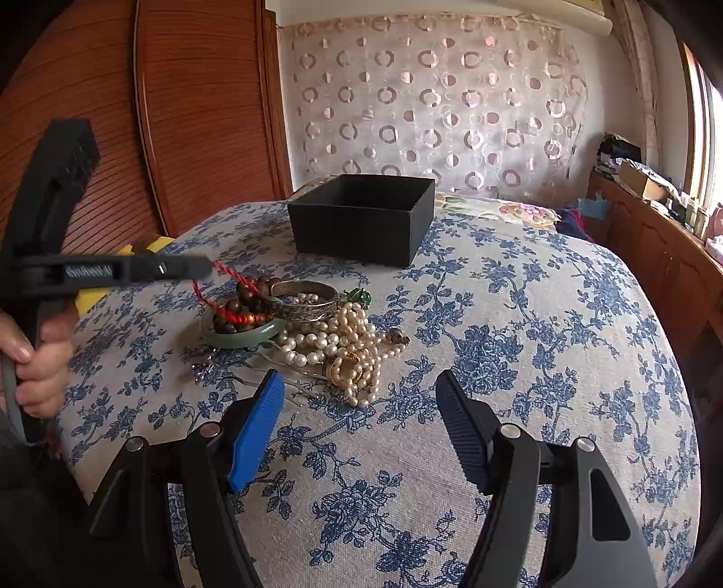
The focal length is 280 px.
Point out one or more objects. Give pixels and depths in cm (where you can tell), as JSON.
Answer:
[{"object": "blue-and-white floral bedspread", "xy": [520, 362], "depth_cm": 16.3}, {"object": "open black rectangular cardboard box", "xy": [362, 217], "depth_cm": 24.2}, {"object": "cream pearl strands", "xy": [344, 335]}, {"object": "pale green jade bangle", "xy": [244, 337]}, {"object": "small green beetle-like brooch", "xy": [360, 297]}, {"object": "dark brown wooden bead bracelet", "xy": [251, 294]}]

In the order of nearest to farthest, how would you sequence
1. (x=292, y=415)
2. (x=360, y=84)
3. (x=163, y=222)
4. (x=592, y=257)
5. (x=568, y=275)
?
(x=292, y=415) → (x=568, y=275) → (x=592, y=257) → (x=163, y=222) → (x=360, y=84)

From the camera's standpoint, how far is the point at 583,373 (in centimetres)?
14.6

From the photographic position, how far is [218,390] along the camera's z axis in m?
0.163

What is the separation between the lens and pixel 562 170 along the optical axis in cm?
146.4

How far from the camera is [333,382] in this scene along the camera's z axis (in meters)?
0.163

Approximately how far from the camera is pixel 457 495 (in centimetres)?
10.5

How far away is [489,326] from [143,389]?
27.2 centimetres

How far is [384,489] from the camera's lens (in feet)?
0.370

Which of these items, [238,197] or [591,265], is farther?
[238,197]

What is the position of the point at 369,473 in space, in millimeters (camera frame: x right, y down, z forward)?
(5, 84, 120)

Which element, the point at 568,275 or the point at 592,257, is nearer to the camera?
the point at 568,275

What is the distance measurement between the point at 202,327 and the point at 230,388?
2.09 inches

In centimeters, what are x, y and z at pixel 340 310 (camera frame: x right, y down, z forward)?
(-1.3, 0.4, 18.9)

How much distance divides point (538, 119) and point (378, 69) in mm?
1212

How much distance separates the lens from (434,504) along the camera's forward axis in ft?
0.340

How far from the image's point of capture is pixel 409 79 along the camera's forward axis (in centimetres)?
150.2
